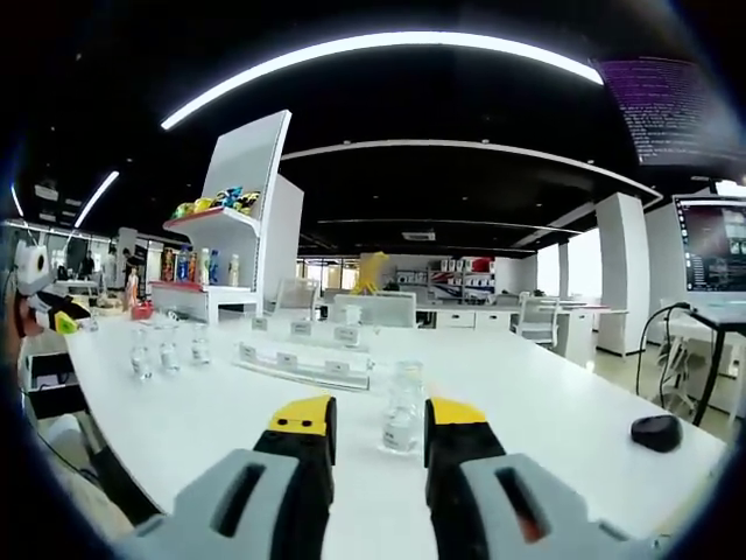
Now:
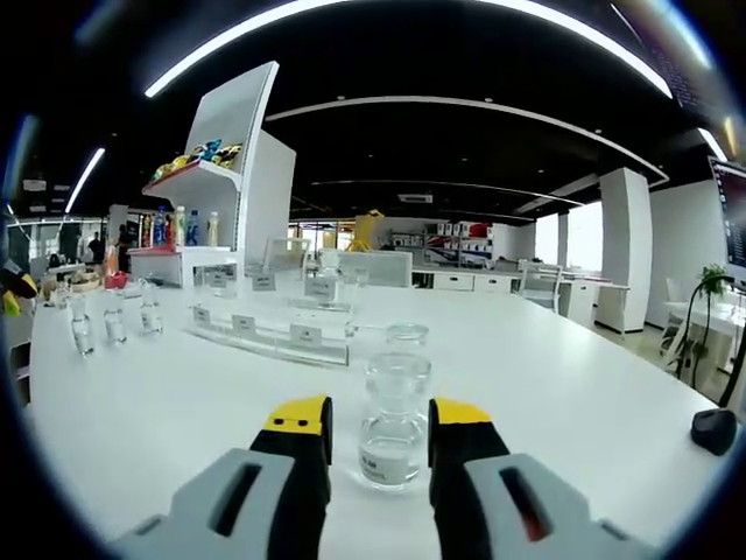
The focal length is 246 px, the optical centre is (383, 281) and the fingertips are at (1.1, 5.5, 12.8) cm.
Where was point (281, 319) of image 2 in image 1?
[312, 355]
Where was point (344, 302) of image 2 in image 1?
[361, 344]
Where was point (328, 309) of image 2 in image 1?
[350, 349]
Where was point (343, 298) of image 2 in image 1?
[361, 341]
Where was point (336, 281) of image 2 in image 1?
[359, 330]
